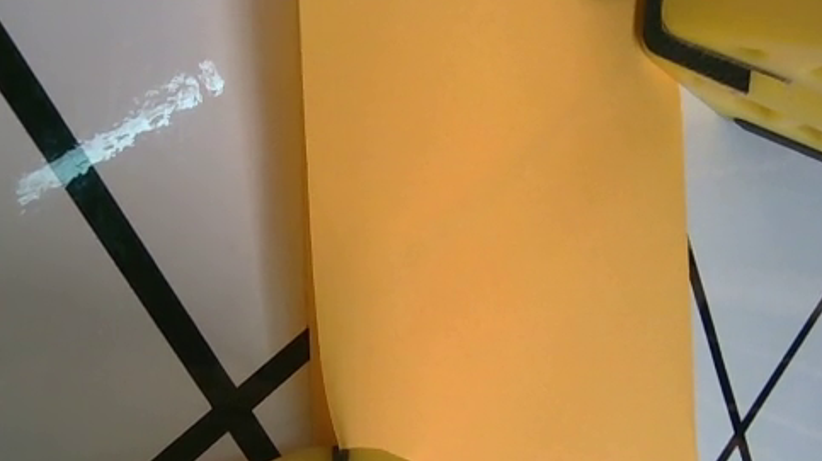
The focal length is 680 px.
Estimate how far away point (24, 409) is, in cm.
7.2
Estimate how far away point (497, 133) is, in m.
0.109
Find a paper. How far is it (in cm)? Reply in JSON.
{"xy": [494, 123], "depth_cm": 10.9}
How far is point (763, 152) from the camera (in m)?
0.163
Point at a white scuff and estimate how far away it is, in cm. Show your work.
Position in the image: (184, 92)
Opposite edges: (17, 193), (217, 73)
Span in the image = √((217 - 17)² + (193 - 73)²) = 233 px
Real span ≈ 2.7 cm
Depth = focal length · real span / span in the image = 680 · 2.7 / 233 = 7.9 cm
